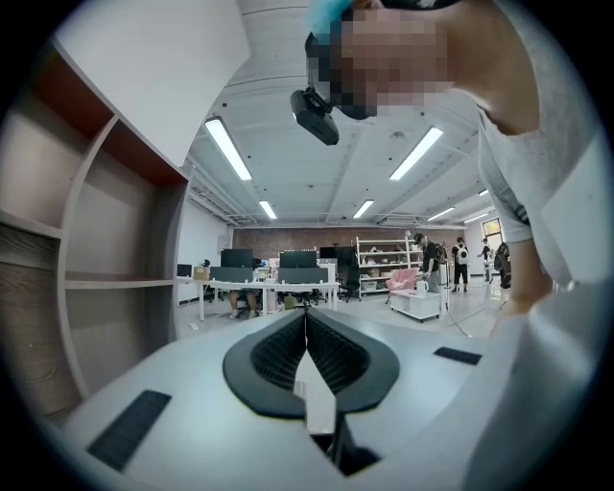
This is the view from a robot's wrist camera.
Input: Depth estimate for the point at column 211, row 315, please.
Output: It's roughly 250 centimetres from the lens.
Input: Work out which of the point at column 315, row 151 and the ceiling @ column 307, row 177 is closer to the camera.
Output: The point at column 315, row 151.
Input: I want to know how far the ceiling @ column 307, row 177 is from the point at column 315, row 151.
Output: Looks like 76 centimetres.
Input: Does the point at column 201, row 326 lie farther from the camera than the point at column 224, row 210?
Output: no
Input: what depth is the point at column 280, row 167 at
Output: I'd say 256 centimetres.
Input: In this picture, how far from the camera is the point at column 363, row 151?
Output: 209 centimetres, roughly.
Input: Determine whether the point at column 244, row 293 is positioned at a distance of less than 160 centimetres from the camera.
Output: no
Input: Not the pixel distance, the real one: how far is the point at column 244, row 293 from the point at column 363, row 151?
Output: ~339 centimetres
